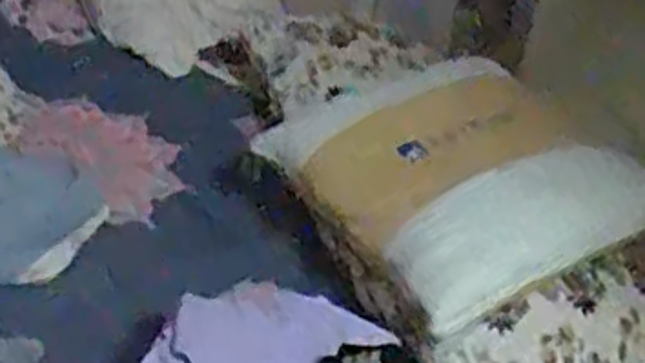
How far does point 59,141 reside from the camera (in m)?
1.406

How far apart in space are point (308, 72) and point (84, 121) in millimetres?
322

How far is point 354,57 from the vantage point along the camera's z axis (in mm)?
1428

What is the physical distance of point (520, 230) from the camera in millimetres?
1016

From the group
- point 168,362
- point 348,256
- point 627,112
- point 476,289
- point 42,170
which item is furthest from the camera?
point 627,112

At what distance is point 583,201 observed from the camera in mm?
1027

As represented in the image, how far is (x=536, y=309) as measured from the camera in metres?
1.026

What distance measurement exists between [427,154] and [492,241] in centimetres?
18.2

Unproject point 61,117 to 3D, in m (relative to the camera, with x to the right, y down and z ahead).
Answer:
(-0.364, -0.089, 1.413)

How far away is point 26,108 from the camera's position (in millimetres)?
1393

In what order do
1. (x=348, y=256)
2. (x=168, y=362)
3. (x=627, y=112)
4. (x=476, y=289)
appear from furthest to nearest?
(x=627, y=112) → (x=348, y=256) → (x=476, y=289) → (x=168, y=362)

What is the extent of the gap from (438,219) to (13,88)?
26.26 inches

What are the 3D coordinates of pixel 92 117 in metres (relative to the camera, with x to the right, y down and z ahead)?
(-0.324, -0.089, 1.427)

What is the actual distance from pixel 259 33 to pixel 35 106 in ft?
1.572

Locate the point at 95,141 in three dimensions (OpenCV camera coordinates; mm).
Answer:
(-319, -56, 1429)

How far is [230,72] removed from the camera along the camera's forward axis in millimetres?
1531

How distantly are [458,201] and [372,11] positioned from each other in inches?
30.59

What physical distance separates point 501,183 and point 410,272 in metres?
0.129

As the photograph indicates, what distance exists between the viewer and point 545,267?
103.8 centimetres

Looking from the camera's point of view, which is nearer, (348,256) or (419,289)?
(419,289)

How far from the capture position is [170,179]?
50.28 inches

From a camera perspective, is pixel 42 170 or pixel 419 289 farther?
pixel 42 170

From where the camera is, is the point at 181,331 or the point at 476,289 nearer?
the point at 181,331
